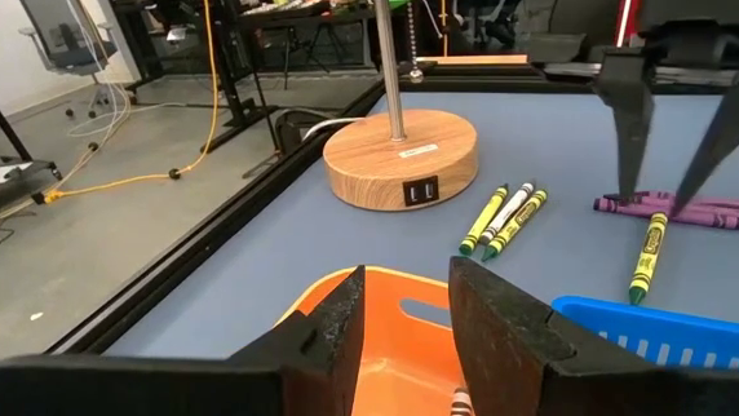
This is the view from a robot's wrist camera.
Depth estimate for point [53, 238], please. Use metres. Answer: 2.07 meters.
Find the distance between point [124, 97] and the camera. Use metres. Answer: 4.00 meters.
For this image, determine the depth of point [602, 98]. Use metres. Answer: 0.26 meters.
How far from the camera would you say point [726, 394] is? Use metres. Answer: 0.04 meters.
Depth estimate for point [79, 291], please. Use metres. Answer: 1.67 meters.
